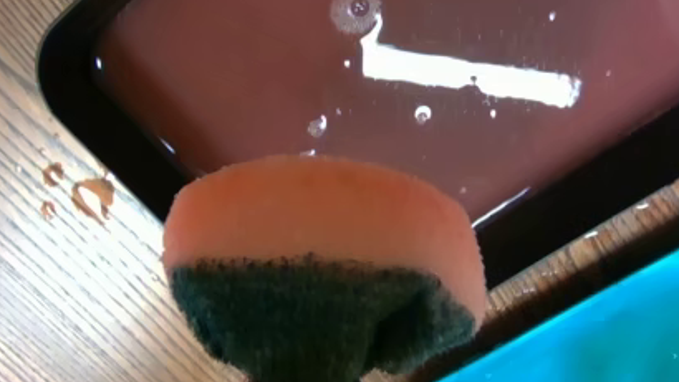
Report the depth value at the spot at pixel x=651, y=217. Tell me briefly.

Its depth is about 10.4 in.

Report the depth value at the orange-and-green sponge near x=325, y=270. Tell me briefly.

Its depth is about 2.5 in.

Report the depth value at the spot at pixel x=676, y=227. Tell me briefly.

Its depth is about 10.5 in.

